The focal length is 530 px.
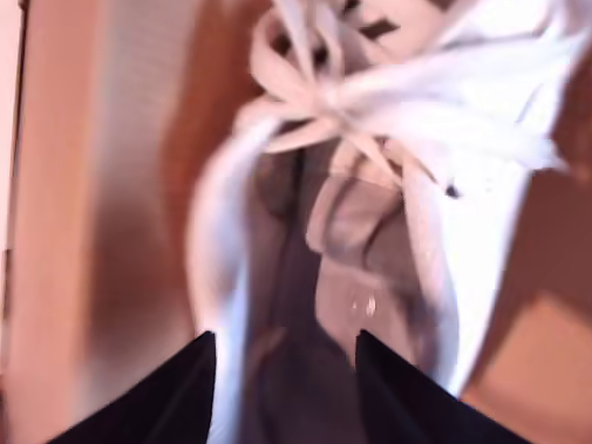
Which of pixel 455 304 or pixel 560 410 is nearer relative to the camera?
pixel 455 304

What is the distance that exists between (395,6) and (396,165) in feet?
0.132

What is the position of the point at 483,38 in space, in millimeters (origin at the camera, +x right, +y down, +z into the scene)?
(44, -44, 129)

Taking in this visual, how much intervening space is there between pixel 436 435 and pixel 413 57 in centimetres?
8.6

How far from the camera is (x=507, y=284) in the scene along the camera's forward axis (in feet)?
0.651

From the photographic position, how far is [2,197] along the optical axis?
30.4 centimetres

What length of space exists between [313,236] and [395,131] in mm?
50

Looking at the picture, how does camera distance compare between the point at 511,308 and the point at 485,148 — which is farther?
the point at 511,308

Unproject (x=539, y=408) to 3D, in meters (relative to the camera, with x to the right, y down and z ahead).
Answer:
(0.087, 0.067, 0.195)

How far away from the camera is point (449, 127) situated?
0.128m

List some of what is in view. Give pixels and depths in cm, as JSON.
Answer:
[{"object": "white shoe", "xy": [363, 223], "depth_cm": 15.8}]

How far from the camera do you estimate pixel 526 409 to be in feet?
0.645

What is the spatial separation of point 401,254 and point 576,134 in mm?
86

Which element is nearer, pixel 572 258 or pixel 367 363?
pixel 367 363

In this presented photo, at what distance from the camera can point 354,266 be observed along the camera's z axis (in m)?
0.160

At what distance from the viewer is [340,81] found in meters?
0.133

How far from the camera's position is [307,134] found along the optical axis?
14.8 centimetres

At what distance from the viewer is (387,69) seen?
129mm
